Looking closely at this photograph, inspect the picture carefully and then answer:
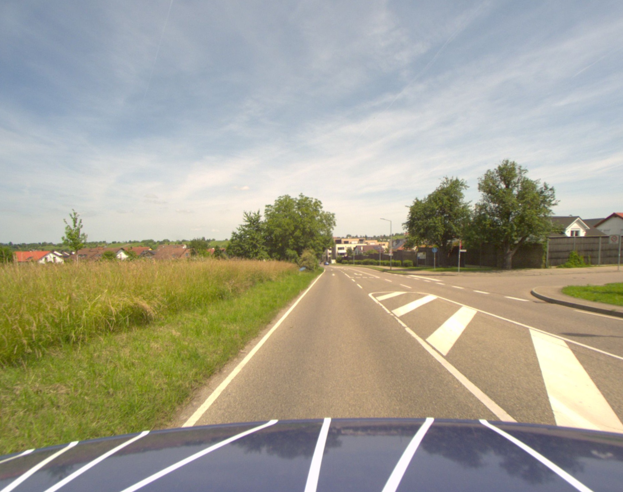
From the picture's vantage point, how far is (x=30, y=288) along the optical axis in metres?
5.17

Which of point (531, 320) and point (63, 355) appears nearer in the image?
point (63, 355)

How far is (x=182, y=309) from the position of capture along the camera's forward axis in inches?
296

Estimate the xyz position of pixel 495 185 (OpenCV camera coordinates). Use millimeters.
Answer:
(18051, -5861, 29068)

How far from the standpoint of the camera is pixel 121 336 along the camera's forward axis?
5246 mm

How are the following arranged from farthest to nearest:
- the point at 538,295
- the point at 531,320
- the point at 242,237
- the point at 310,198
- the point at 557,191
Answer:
1. the point at 310,198
2. the point at 242,237
3. the point at 557,191
4. the point at 538,295
5. the point at 531,320

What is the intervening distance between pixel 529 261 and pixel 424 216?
13.0 m

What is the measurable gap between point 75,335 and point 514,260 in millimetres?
39485

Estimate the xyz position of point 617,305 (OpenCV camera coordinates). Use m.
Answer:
(10.64, 2.04, 9.81)

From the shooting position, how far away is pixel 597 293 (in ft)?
46.1

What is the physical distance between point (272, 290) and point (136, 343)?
939 centimetres

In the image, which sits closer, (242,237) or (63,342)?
(63,342)

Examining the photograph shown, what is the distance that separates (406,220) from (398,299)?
101ft

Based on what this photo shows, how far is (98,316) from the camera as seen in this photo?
480 cm

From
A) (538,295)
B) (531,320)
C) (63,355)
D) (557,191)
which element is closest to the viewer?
(63,355)

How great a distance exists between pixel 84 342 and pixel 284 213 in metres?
43.5

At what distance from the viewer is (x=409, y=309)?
396 inches

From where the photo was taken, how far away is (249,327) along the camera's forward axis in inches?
280

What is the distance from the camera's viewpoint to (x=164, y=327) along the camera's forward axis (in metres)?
6.21

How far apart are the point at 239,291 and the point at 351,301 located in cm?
447

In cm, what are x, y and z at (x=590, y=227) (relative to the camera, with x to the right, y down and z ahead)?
(4183, -280, 4337)

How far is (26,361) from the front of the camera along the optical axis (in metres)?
3.61

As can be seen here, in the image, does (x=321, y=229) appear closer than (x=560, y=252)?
No
